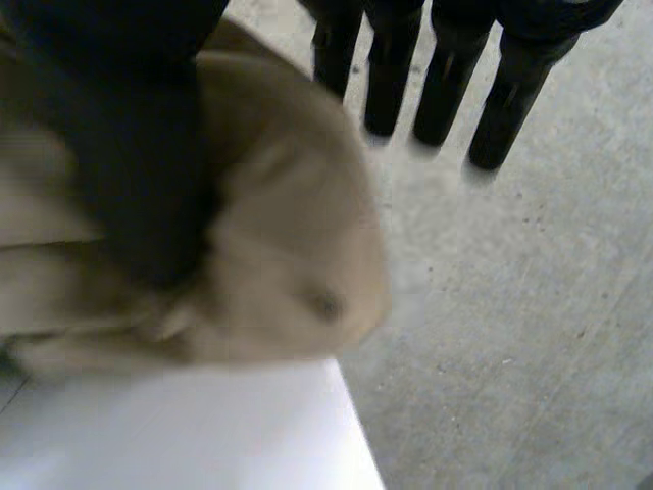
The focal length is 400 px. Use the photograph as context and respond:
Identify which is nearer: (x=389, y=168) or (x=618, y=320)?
(x=389, y=168)

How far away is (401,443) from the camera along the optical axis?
65.0 cm

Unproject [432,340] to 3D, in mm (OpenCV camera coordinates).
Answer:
(162, 147, 597)

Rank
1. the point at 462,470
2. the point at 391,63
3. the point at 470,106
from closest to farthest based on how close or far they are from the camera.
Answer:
the point at 391,63 < the point at 470,106 < the point at 462,470

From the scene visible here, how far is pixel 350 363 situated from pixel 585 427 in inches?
18.51

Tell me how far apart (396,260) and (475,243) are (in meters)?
0.117

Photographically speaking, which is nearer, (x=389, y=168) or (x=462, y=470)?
(x=389, y=168)

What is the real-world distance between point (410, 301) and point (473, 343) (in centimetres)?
13.4

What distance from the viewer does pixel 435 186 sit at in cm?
52.5

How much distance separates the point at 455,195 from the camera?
53.4 cm

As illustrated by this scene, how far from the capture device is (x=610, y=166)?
0.560 meters

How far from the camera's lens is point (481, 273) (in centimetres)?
57.6

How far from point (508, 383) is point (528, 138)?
0.387 metres

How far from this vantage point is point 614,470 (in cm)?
75.7

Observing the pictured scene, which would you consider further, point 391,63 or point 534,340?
point 534,340

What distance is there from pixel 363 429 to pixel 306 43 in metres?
0.551

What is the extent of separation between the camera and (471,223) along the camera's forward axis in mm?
550

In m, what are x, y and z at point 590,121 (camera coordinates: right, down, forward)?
(0.359, -0.161, 0.535)

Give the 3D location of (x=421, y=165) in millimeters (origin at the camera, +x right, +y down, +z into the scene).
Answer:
(126, -97, 513)

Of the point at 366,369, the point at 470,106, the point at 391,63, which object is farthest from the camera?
the point at 366,369

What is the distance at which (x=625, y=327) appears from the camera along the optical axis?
654 millimetres

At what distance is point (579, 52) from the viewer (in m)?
0.503

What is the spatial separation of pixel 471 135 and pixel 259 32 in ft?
0.938
